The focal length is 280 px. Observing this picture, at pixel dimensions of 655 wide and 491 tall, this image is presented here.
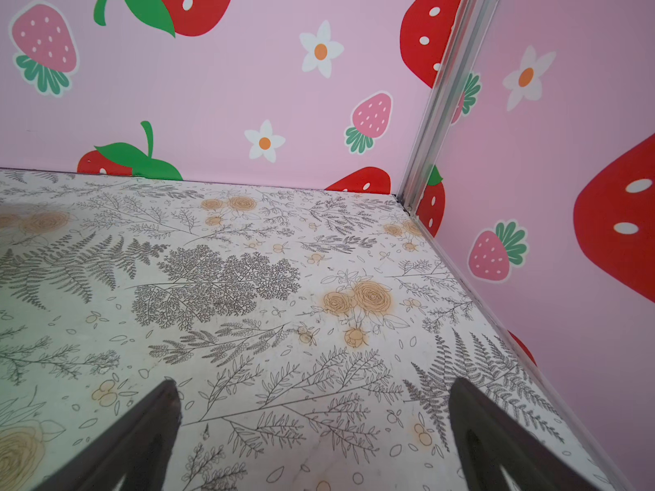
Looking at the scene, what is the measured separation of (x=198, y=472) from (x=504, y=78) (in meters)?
0.474

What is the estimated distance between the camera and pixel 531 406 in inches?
9.24

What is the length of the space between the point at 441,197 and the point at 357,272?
0.803 feet

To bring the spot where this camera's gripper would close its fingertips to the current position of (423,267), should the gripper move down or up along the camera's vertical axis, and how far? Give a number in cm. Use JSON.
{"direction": "up", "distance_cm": 2.3}

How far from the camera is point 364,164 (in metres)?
0.501

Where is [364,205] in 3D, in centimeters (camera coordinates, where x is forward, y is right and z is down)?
(45.0, 5.8, -6.2)

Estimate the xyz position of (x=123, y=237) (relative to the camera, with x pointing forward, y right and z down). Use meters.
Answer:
(0.292, -0.226, -0.008)

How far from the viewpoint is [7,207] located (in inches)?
11.57

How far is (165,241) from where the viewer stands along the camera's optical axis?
300 millimetres

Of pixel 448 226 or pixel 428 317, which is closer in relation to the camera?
pixel 428 317

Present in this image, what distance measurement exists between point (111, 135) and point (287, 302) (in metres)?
0.368

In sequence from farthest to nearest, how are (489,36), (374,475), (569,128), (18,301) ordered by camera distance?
1. (489,36)
2. (569,128)
3. (18,301)
4. (374,475)

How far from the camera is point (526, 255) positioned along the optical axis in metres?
0.329

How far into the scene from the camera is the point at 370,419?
20.2cm

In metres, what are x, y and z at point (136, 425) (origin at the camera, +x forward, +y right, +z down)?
(0.072, -0.051, 0.045)

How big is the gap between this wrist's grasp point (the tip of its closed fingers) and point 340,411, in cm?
12.5

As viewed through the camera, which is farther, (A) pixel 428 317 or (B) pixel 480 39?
(B) pixel 480 39

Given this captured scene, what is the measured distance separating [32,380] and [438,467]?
0.904 feet

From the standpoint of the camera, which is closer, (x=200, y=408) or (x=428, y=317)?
(x=200, y=408)

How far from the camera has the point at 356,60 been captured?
40.8 centimetres

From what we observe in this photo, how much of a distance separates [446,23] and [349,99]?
169 millimetres

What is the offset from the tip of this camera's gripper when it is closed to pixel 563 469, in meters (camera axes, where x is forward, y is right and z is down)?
(-0.032, 0.056, -0.004)

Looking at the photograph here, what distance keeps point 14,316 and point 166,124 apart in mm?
293

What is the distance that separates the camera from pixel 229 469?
163mm

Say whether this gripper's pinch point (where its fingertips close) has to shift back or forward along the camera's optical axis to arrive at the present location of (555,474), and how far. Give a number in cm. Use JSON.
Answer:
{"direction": "back", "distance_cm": 3.4}

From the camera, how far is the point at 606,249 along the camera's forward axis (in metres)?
0.256

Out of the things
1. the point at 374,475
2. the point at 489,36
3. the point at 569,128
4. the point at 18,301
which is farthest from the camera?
the point at 489,36
